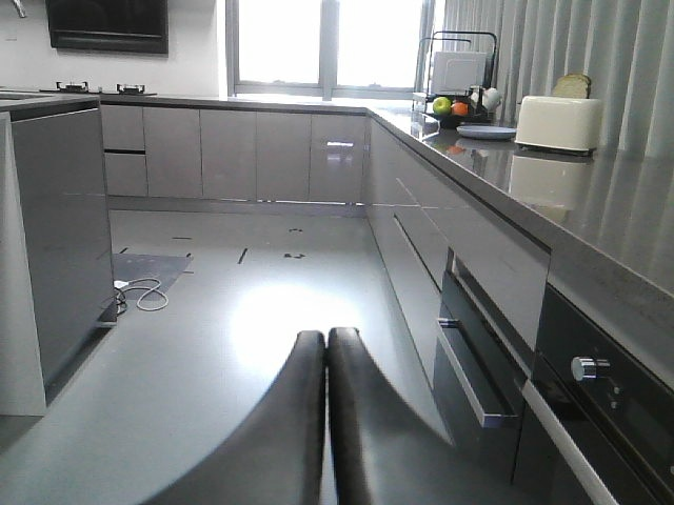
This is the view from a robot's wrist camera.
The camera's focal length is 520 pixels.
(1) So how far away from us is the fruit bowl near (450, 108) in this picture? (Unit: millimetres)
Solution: 2218mm, roughly.
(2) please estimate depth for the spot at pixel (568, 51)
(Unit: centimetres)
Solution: Approximately 203.7cm.
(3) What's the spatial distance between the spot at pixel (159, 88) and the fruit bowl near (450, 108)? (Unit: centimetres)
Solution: Straight line: 284.4cm.
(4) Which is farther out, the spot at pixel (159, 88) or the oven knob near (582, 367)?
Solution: The spot at pixel (159, 88).
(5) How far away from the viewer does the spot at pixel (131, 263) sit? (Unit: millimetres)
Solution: The spot at pixel (131, 263) sits about 2834mm away.
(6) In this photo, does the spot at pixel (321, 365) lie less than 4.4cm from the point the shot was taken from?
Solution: No.
